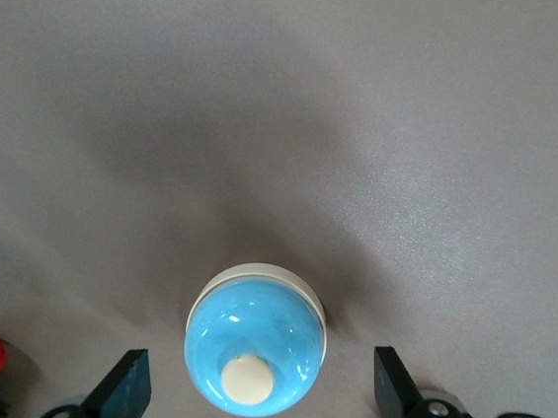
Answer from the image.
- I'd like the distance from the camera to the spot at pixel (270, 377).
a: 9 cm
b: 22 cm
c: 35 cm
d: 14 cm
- d
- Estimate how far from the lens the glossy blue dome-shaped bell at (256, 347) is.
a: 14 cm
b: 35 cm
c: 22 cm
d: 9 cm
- a
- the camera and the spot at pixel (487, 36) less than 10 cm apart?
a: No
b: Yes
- a
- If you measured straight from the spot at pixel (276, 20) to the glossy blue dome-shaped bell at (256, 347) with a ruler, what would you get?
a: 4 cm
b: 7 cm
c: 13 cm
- c
